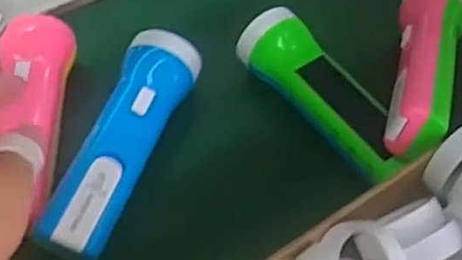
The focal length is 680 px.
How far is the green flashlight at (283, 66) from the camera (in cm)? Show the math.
Endpoints: (251, 20), (400, 169)
Physical size ≈ 14.9 cm
Apparent size = sqrt((400 - 251)^2 + (169 - 20)^2) = 211 px
Distance from the camera = focal length * physical size / apparent size = 680 * 14.9 / 211 = 48.0 cm
